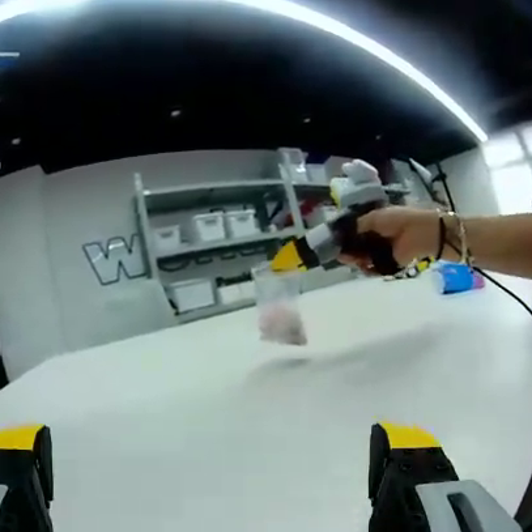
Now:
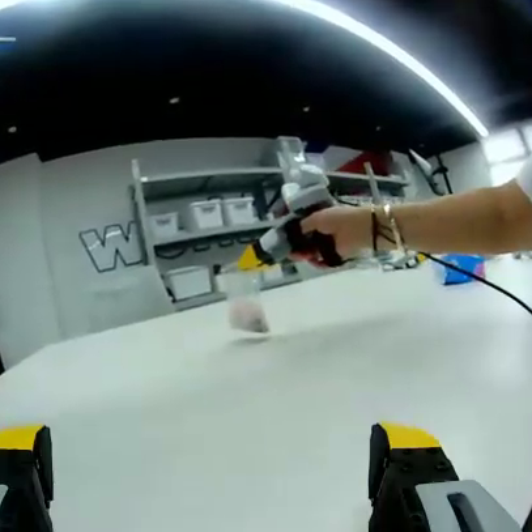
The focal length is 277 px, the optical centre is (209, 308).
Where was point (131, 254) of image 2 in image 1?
[134, 266]
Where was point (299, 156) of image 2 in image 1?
[301, 167]
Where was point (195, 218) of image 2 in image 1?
[198, 231]
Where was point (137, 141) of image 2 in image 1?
[140, 154]
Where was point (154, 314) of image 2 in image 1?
[158, 326]
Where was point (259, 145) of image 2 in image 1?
[260, 157]
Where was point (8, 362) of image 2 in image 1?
[12, 374]
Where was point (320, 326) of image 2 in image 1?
[319, 338]
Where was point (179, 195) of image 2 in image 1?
[182, 208]
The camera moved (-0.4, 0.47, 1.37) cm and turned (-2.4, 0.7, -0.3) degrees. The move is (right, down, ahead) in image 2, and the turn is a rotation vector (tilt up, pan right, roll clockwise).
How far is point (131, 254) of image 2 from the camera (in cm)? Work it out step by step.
Same point in image 1: (134, 266)
Lens distortion: small
With the camera's turn undone = (134, 266) rotated by (2.4, -0.7, 0.3) degrees = (130, 253)
Parallax in x = 130 − 131 = -1 px, too small to triangulate
Depth by eye ≈ 284.6 cm
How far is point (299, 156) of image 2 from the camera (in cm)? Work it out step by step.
Same point in image 1: (301, 167)
Lens distortion: too large to triangulate
Depth by eye ≈ 275.3 cm
